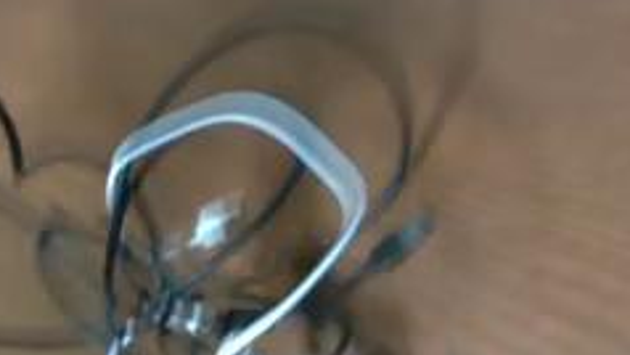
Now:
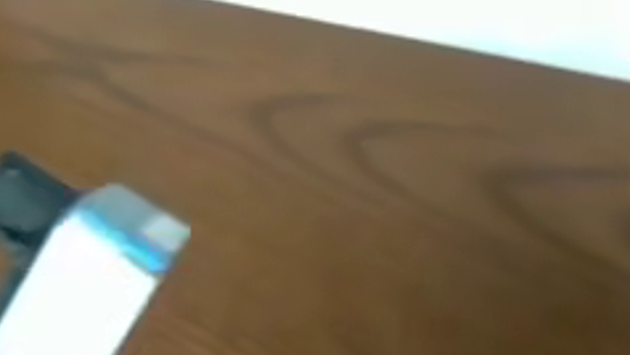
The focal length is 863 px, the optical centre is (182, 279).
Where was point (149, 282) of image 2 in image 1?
moved
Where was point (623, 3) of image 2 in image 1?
out of view
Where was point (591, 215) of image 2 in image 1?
out of view
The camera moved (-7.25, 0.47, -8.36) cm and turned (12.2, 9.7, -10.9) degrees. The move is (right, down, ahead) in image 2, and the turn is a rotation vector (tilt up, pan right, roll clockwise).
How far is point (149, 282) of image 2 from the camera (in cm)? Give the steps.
In image 1: it moved, so can't triangulate
Estimated depth ≈ 18.4 cm
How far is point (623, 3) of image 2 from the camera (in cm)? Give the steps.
In image 1: out of view, so can't triangulate
Estimated depth ≈ 52.8 cm
